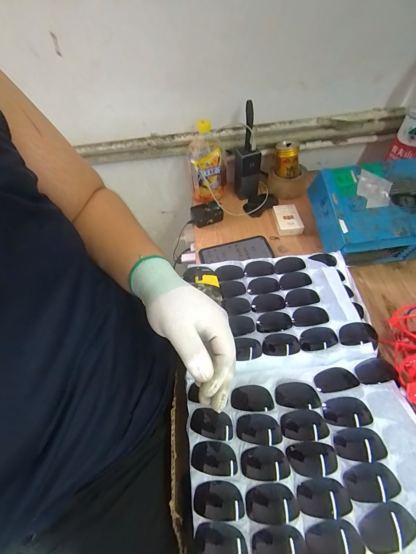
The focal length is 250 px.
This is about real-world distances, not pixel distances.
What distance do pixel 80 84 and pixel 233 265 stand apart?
51.9cm

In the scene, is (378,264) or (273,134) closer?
(378,264)

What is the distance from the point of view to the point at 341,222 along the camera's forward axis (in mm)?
478

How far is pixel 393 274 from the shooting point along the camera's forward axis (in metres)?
0.54

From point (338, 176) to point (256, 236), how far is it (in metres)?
0.21

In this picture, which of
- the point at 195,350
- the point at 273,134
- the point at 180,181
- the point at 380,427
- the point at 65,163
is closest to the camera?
the point at 195,350

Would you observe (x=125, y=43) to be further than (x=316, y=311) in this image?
Yes

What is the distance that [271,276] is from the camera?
0.45 meters

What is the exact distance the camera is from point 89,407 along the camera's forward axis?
0.25 metres

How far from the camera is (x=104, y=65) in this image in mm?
522

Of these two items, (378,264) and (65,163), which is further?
(378,264)

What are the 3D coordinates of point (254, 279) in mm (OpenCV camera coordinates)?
(83, 5, 449)

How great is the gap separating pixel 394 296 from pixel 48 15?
851 mm

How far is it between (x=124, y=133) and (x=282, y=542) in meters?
0.79

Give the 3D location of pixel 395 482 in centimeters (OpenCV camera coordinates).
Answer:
(20.7, 22.7, 27.8)

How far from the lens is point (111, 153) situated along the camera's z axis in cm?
64.5

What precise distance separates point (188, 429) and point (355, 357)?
25.8 cm

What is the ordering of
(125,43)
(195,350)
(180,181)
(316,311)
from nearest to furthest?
(195,350), (316,311), (125,43), (180,181)

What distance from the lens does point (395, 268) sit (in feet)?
1.79

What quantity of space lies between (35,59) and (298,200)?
66.9cm

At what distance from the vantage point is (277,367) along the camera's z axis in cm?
37.8

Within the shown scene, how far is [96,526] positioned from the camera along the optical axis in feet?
1.03

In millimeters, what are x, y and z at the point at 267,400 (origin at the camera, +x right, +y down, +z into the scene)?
(83, 172, 350)
